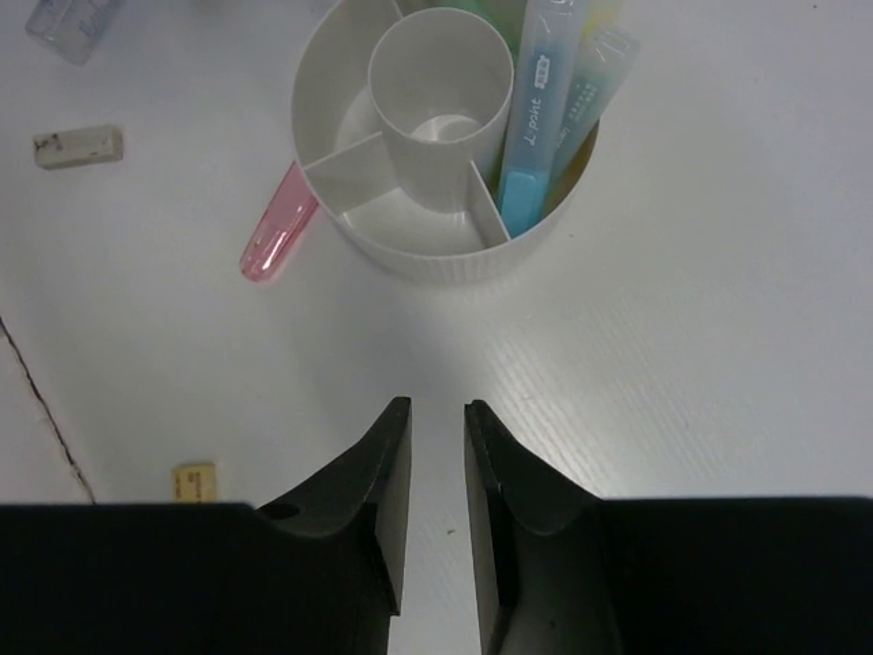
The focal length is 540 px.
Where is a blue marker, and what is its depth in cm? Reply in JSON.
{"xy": [553, 21], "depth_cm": 20.5}
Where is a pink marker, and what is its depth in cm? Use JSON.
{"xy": [292, 205], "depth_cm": 33.7}
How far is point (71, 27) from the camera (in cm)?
34.7
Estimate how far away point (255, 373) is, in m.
0.338
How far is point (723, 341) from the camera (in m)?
0.325
